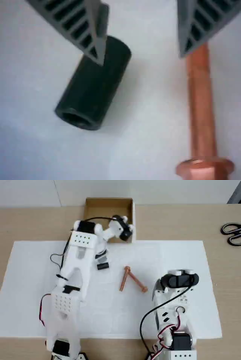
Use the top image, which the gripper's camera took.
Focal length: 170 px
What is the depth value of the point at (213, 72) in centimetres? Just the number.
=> 14.2
